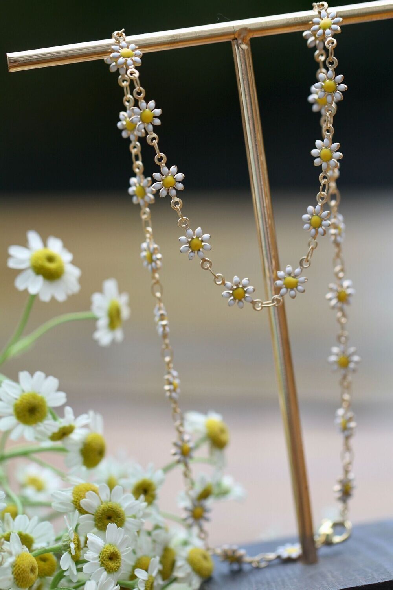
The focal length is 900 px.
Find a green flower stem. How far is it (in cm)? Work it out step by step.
Pixel: (46, 329)
Edge pixels: (0, 357), (92, 311)
Apparent span = √((92 − 0)² + (357 − 311)²) = 103 px
Actual span ≈ 2.7 cm
Distance = focal length × actual span ÷ apparent span = 900 × 2.7 ÷ 103 = 23.6 cm
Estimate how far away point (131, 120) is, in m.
0.203
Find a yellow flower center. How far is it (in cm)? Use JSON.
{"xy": [167, 562], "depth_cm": 21.2}
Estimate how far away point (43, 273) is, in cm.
22.7
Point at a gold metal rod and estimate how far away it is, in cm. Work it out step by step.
Pixel: (269, 283)
Edge pixels: (240, 31), (310, 560)
Apparent span = √((310 − 240)² + (560 − 31)²) = 534 px
Actual span ≈ 12.7 cm
Distance = focal length × actual span ÷ apparent span = 900 × 12.7 ÷ 534 = 21.4 cm
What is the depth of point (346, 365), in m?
0.241
